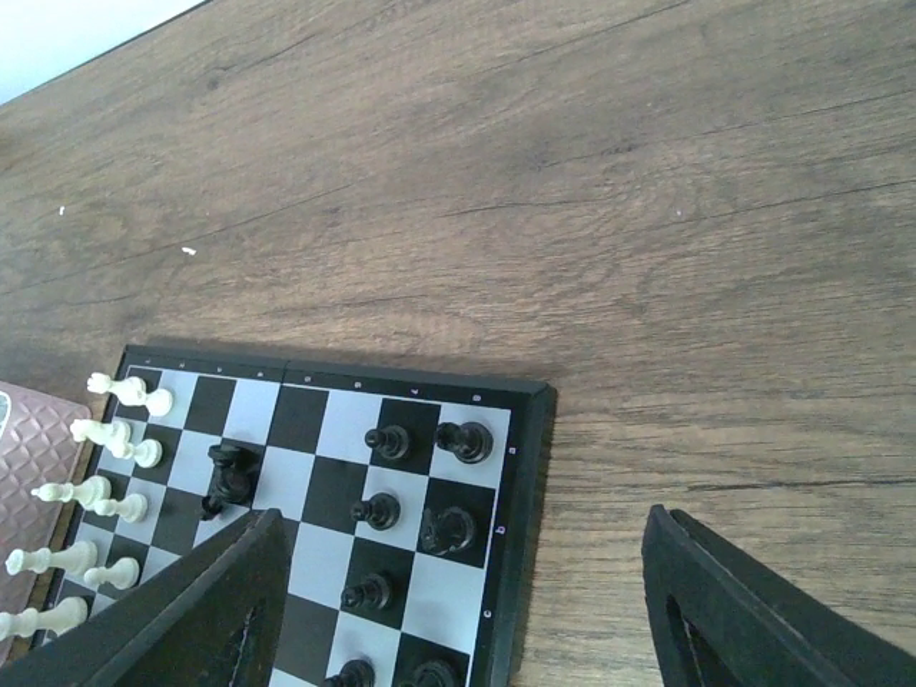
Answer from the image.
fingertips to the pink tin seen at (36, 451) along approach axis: 8.3 inches.
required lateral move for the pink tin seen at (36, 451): Left.
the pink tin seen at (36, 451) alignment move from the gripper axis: Left by 10.6 inches / down by 5.4 inches.
